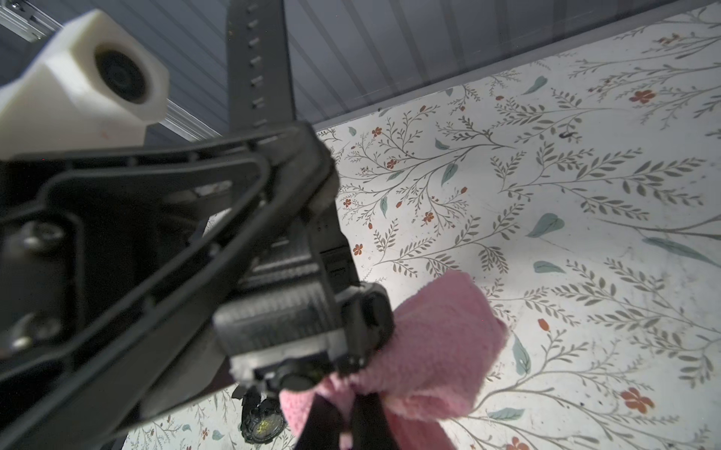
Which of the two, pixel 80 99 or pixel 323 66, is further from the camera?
pixel 323 66

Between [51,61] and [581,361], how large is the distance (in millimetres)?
354

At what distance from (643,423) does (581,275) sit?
3.88 inches

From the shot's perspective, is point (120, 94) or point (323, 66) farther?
point (323, 66)

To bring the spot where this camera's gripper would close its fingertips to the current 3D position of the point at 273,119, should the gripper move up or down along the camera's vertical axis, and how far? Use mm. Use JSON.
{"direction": "up", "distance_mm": 77}

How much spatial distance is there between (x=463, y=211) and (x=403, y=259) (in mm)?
90

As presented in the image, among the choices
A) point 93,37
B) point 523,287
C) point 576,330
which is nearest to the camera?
point 93,37

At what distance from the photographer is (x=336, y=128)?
1.654 feet

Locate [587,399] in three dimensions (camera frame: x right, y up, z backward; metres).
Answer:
(0.184, -0.129, -0.195)

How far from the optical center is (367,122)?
1.505ft

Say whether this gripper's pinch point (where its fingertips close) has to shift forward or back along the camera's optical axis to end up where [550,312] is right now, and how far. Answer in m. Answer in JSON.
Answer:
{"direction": "forward", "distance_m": 0.130}

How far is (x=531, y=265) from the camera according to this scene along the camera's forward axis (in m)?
0.245

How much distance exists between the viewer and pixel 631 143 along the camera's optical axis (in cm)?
23.4

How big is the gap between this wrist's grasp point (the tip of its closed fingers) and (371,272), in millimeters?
250

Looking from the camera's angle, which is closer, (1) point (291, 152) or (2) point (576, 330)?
(1) point (291, 152)

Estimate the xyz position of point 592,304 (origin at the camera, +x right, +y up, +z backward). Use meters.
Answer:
(0.204, -0.065, -0.211)

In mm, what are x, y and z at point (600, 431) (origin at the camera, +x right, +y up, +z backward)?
(185, -145, -186)

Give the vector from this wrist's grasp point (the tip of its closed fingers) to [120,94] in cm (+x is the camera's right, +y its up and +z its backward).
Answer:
(-9.5, 10.0, -0.9)

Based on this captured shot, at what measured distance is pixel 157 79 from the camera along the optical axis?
11.9 cm

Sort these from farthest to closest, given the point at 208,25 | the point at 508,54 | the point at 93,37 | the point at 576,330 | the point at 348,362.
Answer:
1. the point at 208,25
2. the point at 508,54
3. the point at 576,330
4. the point at 93,37
5. the point at 348,362

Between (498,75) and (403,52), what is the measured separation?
0.142 meters

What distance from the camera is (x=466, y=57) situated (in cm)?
38.0

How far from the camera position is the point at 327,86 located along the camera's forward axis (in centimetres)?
49.4

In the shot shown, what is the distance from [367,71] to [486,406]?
1.515 ft

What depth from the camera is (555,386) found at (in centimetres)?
20.7

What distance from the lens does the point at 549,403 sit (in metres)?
0.206
